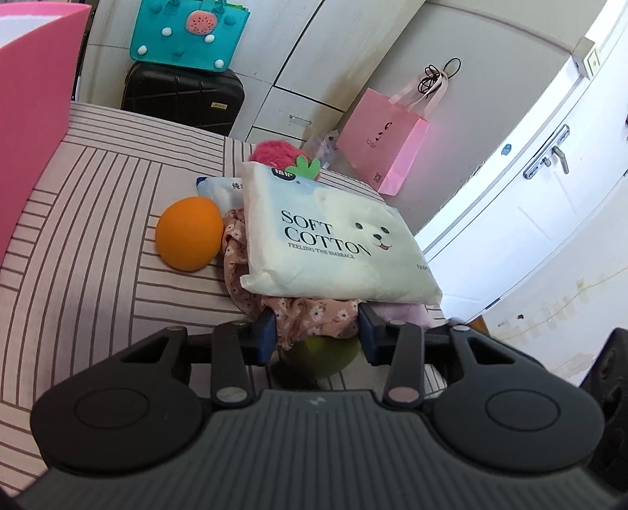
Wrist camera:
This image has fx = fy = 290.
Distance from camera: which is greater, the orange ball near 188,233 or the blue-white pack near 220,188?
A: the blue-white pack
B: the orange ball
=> A
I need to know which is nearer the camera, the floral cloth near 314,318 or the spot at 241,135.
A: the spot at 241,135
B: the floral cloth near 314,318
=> B
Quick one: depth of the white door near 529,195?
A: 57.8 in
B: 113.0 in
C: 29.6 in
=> C
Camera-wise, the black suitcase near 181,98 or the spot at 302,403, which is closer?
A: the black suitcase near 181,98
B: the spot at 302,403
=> B
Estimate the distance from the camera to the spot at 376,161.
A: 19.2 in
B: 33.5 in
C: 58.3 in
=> B
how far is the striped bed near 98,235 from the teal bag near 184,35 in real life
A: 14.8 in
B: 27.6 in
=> B
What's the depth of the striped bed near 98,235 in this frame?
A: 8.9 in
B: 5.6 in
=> B
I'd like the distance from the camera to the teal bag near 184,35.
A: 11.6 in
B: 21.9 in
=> B
